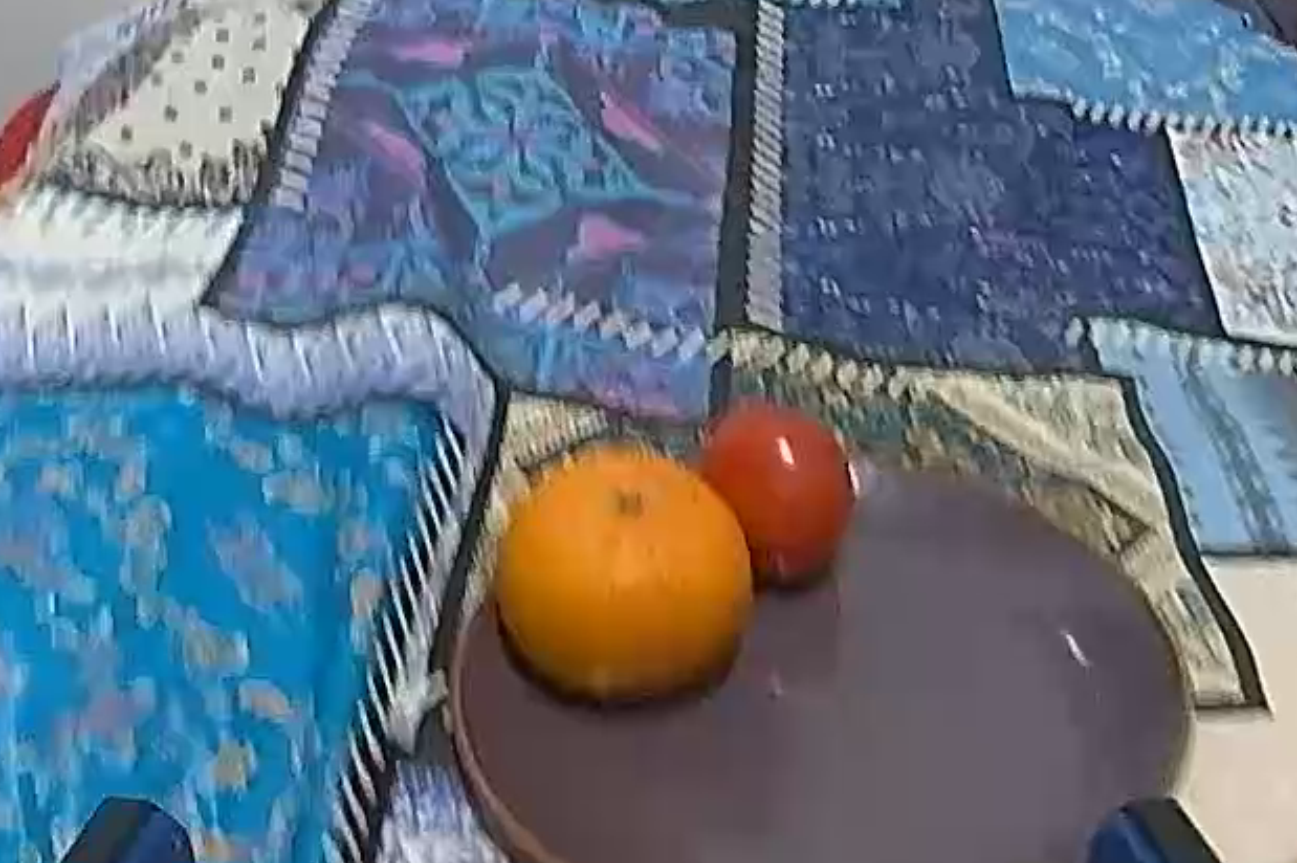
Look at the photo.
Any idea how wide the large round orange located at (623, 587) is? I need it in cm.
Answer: roughly 6.6 cm
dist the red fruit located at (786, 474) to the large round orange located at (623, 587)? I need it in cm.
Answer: roughly 7.2 cm
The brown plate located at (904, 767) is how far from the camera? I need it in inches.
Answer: roughly 12.8 in
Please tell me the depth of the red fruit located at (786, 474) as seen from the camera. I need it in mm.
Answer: roughly 368 mm
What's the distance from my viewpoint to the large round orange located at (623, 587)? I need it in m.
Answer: roughly 0.321 m
